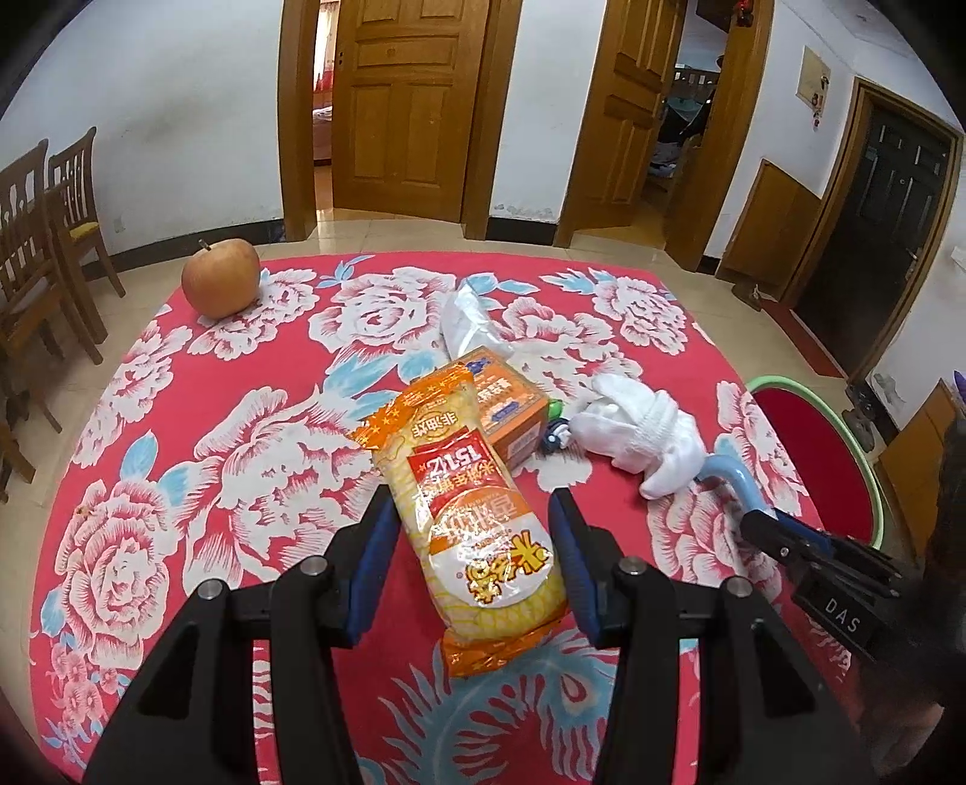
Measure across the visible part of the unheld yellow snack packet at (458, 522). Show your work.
Actual span ~ 3.5 cm
Edges: (411, 542), (522, 496)
Span in pixels = sqrt((522 - 411)**2 + (542 - 496)**2) = 120 px
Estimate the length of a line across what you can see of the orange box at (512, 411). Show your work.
Actual span ~ 5.7 cm
Edges: (468, 353), (538, 445)
Span in pixels = sqrt((538 - 468)**2 + (445 - 353)**2) = 116 px
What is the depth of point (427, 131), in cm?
148.9
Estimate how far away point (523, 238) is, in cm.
172.7
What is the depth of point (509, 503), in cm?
10.5
